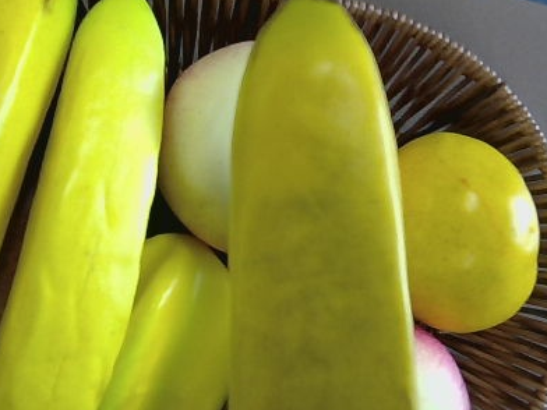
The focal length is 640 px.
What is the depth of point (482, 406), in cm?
28.1
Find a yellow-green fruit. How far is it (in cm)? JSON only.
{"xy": [470, 212], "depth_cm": 22.6}
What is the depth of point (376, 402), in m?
0.114
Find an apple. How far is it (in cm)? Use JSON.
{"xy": [200, 105], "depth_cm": 22.0}
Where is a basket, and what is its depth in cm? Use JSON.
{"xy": [438, 87], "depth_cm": 27.2}
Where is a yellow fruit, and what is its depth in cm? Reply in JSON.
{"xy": [63, 324], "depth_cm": 19.1}
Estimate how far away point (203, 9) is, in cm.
25.7
